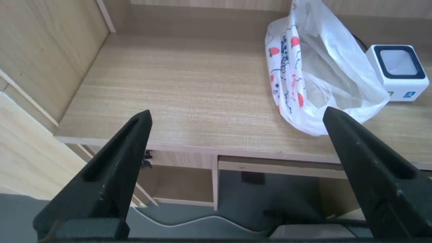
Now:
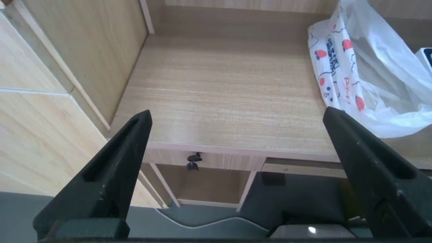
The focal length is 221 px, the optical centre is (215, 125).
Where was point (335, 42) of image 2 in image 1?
[287, 39]
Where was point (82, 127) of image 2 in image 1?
[28, 125]
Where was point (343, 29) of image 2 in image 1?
[293, 26]
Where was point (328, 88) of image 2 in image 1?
[276, 85]
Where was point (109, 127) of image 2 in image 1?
[57, 124]
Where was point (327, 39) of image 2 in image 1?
[282, 36]
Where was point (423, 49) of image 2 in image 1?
[373, 46]
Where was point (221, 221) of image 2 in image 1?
[198, 219]
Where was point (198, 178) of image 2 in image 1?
[175, 177]
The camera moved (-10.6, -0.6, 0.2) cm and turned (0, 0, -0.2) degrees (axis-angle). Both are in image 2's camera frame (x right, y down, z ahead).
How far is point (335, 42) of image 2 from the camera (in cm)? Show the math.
In image 1: (287, 39)
Lens distortion: small
Corrected for the turn = (287, 39) rotated by (0, 0, 0.2) degrees = (287, 39)
Shift in x = 287 - 335 = -48 px
Pixels from centre = 287 - 215 = 72 px
Depth = (focal length * move right - pixels from centre * move ahead) / shift = (221 * (-10.6) - 72 * 0.2) / (-48) = (-2342.6 - 14.4) / (-48) = -2357 / (-48) = 49.1 cm
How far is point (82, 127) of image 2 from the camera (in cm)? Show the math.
In image 1: (28, 125)
Lens distortion: small
Corrected for the turn = (28, 125) rotated by (0, 0, 0.2) degrees = (28, 124)
Shift in x = 28 - 82 = -54 px
Pixels from centre = 28 - 215 = -187 px
Depth = (focal length * move right - pixels from centre * move ahead) / shift = (221 * (-10.6) - (-187) * 0.2) / (-54) = (-2342.6 - (-37.4)) / (-54) = -2305.2 / (-54) = 42.7 cm
